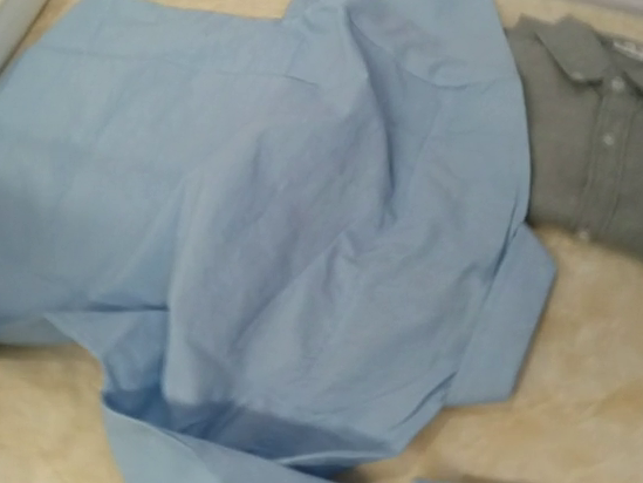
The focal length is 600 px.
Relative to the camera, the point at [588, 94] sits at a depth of 49.2 centimetres.
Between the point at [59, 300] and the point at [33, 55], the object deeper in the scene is the point at [33, 55].
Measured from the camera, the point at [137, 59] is 62.6 centimetres away.
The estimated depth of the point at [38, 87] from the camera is 62.9 centimetres.
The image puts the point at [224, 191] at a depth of 47.7 centimetres.
